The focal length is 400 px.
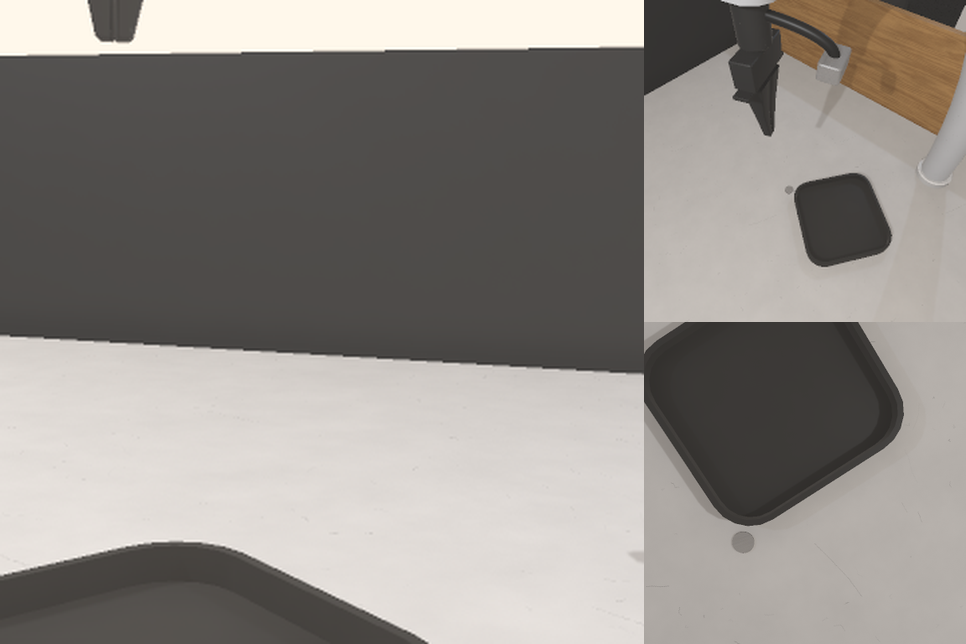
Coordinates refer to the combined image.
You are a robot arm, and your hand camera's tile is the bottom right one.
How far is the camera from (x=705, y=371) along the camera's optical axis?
1.278 ft

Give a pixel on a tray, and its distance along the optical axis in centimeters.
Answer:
(770, 397), 39.7 centimeters

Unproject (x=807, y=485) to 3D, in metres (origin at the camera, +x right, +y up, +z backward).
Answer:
(0.003, -0.003, -0.407)

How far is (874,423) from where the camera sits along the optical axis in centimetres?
40.8

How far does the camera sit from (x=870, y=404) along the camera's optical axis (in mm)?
406

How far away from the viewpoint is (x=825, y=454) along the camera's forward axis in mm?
406

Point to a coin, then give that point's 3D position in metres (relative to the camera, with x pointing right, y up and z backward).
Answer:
[743,541], at (-0.063, -0.060, -0.407)

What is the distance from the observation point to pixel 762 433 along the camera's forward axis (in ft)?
1.308

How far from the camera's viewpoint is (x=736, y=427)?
396 mm

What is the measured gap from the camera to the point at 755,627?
417 millimetres

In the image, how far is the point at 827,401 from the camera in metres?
0.402
